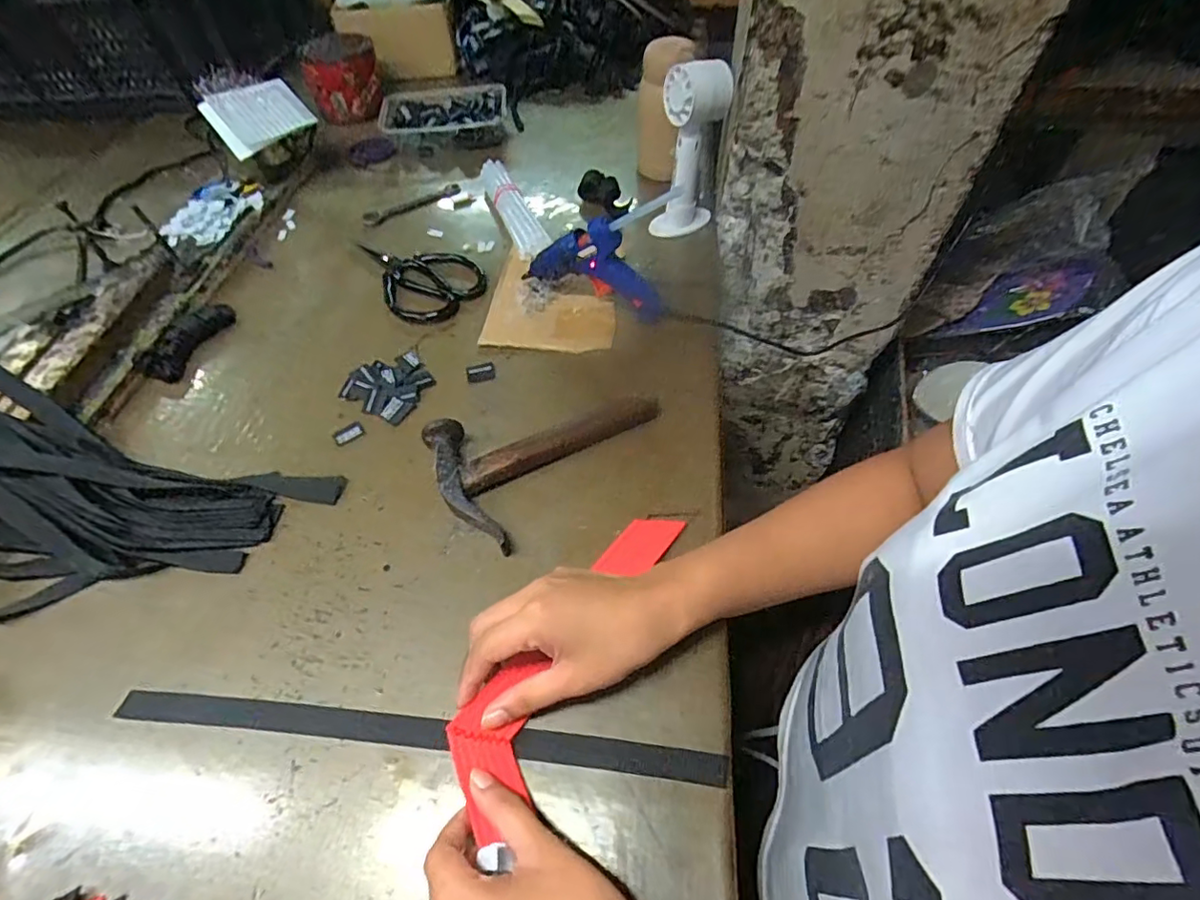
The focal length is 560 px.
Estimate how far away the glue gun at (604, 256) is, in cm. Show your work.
Edges: (525, 277), (678, 191)
Real size ≈ 16.0 cm
Apparent size = √((678 − 525)² + (277 − 191)²) = 176 px
Depth = focal length × real size / apparent size = 560 × 16.0 / 176 = 50.9 cm
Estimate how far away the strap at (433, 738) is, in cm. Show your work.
Edges: (124, 698), (730, 769)
Real size ≈ 37.0 cm
Apparent size = √((730 − 124)² + (769 − 698)²) = 610 px
Depth = focal length × real size / apparent size = 560 × 37.0 / 610 = 34.0 cm
